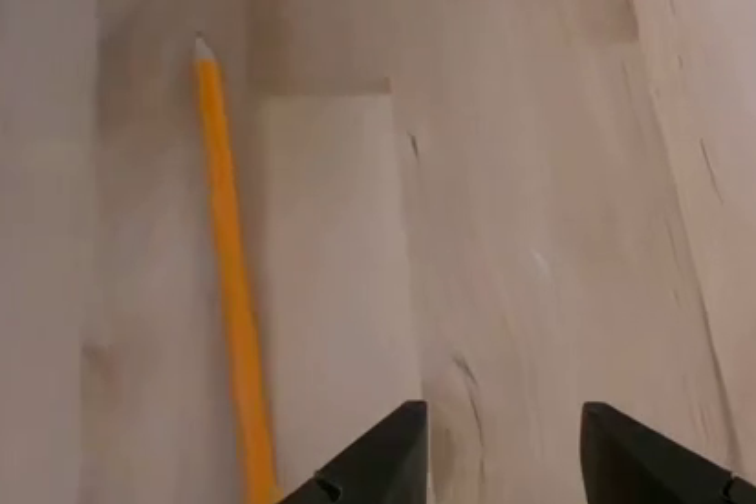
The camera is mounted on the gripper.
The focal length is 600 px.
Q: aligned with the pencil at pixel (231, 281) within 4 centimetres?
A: No
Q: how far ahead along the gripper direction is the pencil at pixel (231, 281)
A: 6.7 centimetres or so.
